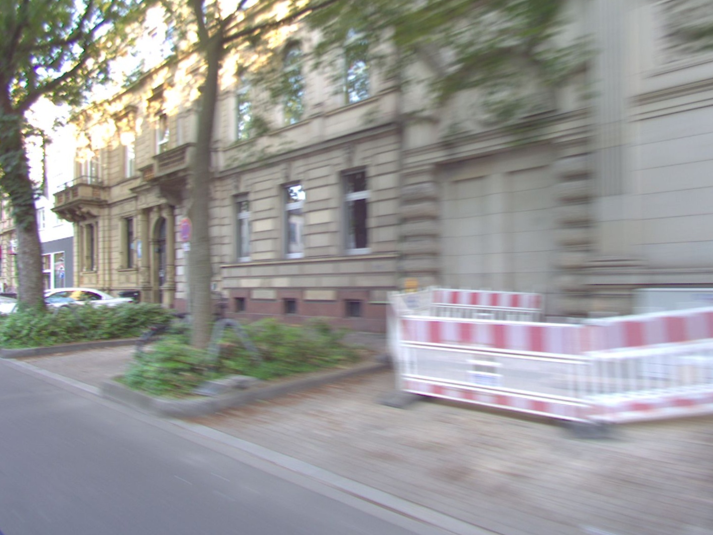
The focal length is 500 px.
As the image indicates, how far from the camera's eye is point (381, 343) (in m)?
10.3

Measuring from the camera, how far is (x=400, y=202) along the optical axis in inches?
457

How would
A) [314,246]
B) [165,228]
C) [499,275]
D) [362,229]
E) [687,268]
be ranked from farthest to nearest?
[165,228]
[362,229]
[314,246]
[499,275]
[687,268]

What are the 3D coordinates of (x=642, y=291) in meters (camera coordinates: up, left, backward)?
(-0.38, -4.69, -7.98)

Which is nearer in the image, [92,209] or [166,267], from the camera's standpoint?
[166,267]

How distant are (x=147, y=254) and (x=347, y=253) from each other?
1115 cm

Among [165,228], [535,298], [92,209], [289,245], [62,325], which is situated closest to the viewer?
[535,298]

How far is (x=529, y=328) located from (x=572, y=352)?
458 mm

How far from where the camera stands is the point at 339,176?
42.9 feet

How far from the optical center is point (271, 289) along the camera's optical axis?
1484cm

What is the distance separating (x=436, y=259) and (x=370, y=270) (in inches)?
73.5

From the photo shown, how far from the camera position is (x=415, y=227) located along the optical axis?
1111 cm

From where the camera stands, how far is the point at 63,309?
13.3 metres

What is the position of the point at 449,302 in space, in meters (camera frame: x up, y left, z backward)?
(-0.71, -1.91, -10.13)

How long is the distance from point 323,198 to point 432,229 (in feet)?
12.3

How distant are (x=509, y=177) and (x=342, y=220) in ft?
15.3

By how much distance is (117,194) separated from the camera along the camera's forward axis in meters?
22.9

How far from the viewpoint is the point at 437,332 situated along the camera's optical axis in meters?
5.68

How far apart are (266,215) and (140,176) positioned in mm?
8170

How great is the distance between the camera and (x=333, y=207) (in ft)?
43.0

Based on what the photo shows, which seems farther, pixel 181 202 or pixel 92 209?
pixel 92 209

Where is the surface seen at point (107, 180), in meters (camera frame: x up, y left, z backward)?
(3.92, 11.54, -23.56)

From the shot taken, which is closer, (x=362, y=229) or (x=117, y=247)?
(x=362, y=229)
